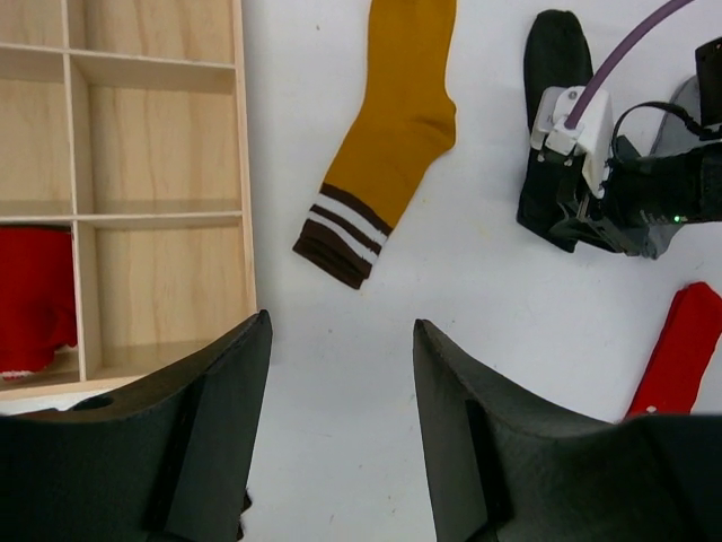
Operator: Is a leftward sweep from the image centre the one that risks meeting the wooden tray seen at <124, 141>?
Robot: Yes.
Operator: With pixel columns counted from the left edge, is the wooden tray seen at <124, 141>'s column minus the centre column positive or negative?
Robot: Negative.
